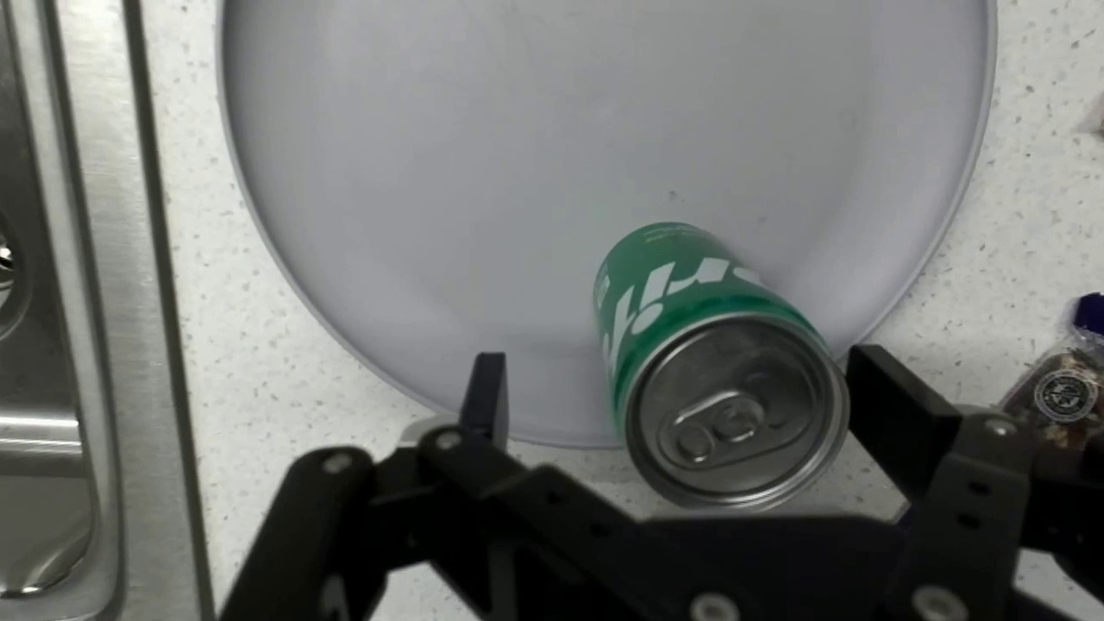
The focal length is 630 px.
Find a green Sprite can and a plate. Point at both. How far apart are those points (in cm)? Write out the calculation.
Green Sprite can: pixel (726, 378), depth ≈ 15.8 cm
Plate: pixel (469, 134), depth ≈ 23.5 cm
Gap across the image ≈ 11.1 cm
Depth gap = 23.5 − 15.8 = 7.7 cm
Straight-line distance = √(gap across the image² + depth gap²) = √(11.1² + 7.7²) = 13.5 cm
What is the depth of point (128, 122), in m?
0.235
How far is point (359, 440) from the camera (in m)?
0.270
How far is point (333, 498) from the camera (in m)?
0.099
